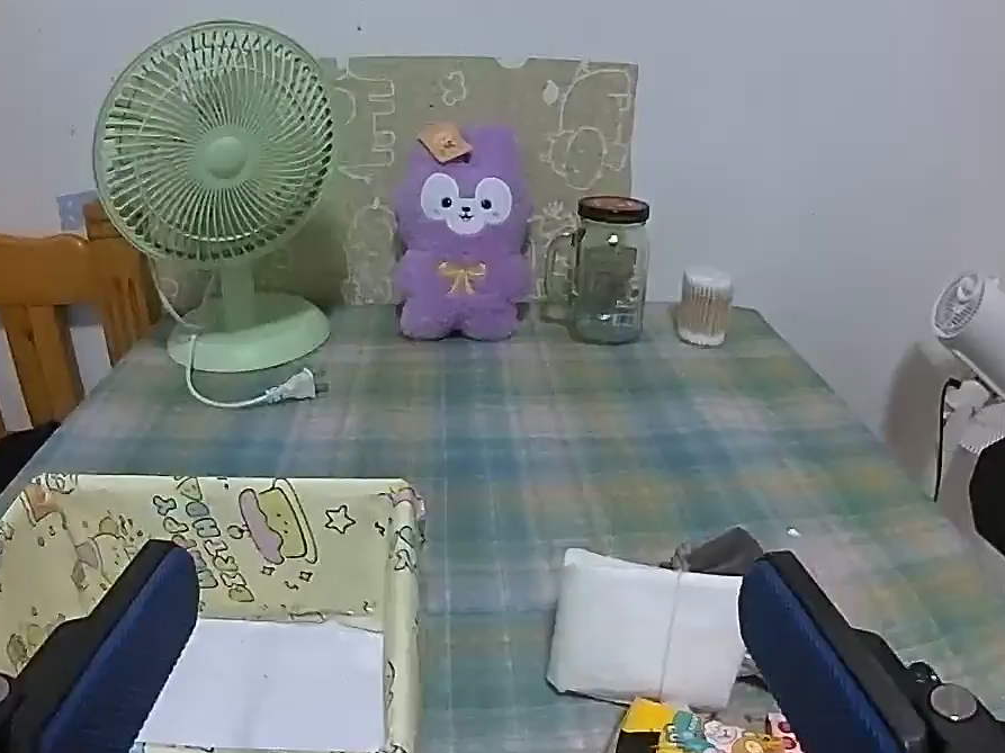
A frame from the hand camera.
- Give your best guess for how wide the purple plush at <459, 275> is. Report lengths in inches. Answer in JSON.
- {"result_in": 5.0}
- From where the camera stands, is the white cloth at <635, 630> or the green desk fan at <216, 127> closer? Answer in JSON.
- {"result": "white cloth"}
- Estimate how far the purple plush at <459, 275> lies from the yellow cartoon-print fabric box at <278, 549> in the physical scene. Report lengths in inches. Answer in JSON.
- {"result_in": 16.1}
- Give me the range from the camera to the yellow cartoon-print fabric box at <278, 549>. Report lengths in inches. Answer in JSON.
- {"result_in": 12.4}
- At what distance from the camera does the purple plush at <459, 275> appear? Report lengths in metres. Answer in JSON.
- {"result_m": 0.675}
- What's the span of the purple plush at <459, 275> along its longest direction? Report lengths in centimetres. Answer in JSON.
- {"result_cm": 18.0}
